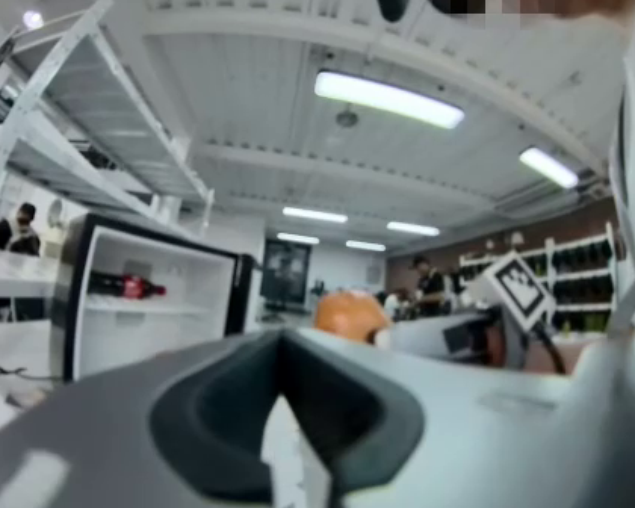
- Quick one: how much further out is the spot at pixel column 200, row 147 than the spot at pixel column 251, row 44?
- About 1.31 m
- I need to know which is nearer the camera, the spot at pixel column 433, row 212 or the fridge @ column 147, row 306.
- The fridge @ column 147, row 306
- Which one is closer up, the spot at pixel column 339, row 219 or the spot at pixel column 216, row 327?
- The spot at pixel column 216, row 327
- What depth does the camera see the spot at pixel column 218, row 111 at?
- About 2.00 m
- At what distance from the camera does the spot at pixel column 221, row 100 appear?
- About 1.84 m
- Calculate the distance from the spot at pixel column 251, row 44 to the fridge @ column 147, row 306.
- About 1.89 m
- How far does the spot at pixel column 221, row 100 sit from the spot at pixel column 339, row 219?
- About 3.22 m
